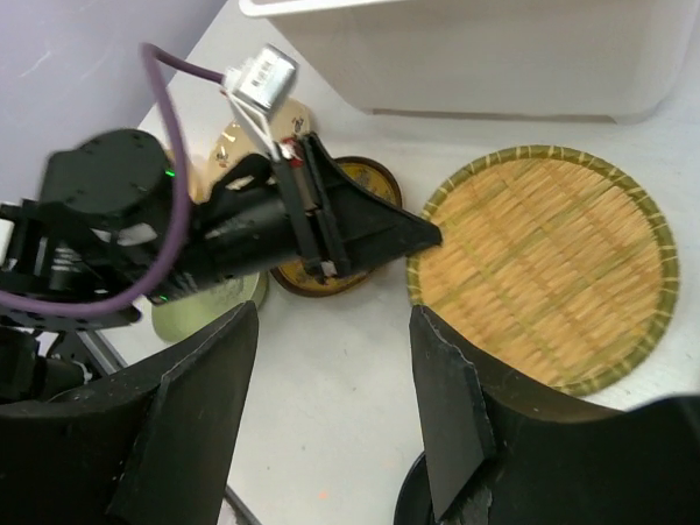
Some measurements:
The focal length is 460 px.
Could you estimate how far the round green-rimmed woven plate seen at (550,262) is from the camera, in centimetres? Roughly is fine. roughly 33cm
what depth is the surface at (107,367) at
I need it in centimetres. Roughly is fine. roughly 53cm
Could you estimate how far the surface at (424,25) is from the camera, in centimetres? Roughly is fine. roughly 31cm
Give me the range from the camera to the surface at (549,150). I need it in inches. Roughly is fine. roughly 13in
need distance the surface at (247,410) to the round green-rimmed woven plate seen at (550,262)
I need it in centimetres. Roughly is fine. roughly 29cm
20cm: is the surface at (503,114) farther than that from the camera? yes
